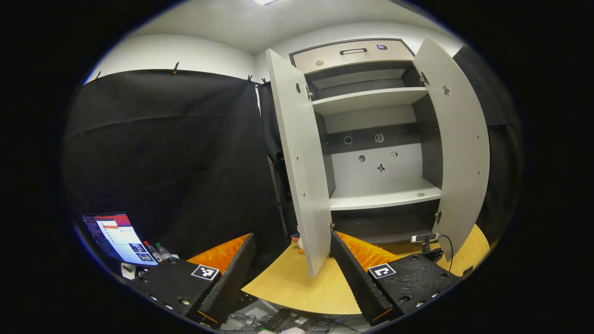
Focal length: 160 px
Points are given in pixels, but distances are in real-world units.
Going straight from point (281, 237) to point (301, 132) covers 115.5 cm.
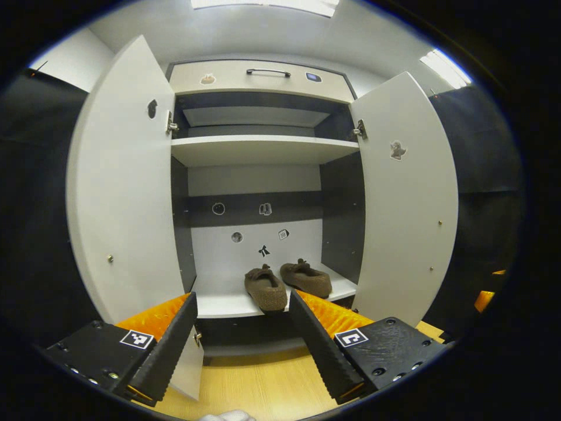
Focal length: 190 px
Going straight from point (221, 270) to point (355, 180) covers 55.8 cm.
